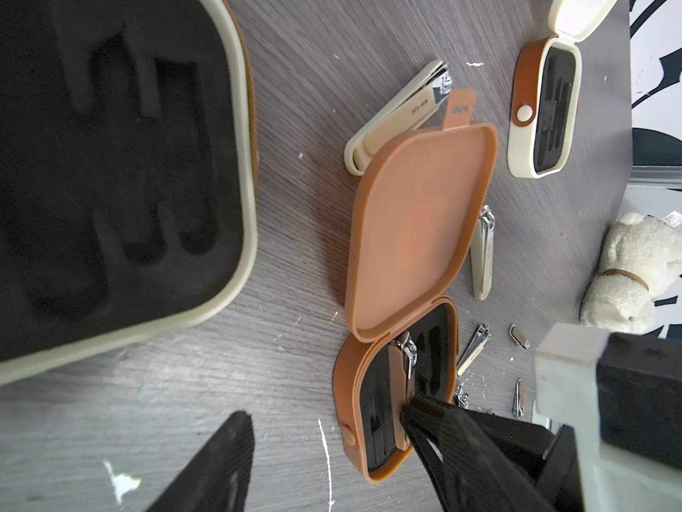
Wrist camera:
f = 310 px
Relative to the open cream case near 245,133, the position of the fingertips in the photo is lower.
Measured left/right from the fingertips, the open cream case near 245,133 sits 32 mm to the left.
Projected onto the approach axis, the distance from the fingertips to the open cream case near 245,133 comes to 48 mm.
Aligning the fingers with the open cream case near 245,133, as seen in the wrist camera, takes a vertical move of 76 mm up.
